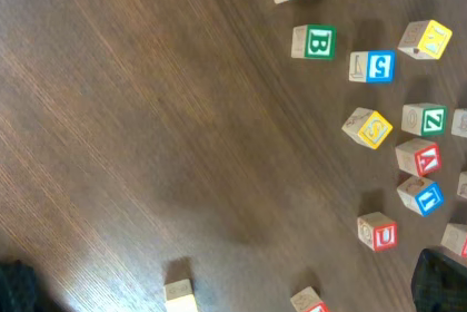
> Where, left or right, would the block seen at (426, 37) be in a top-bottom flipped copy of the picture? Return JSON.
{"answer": "right"}
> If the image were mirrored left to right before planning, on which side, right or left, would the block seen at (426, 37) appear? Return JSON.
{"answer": "left"}
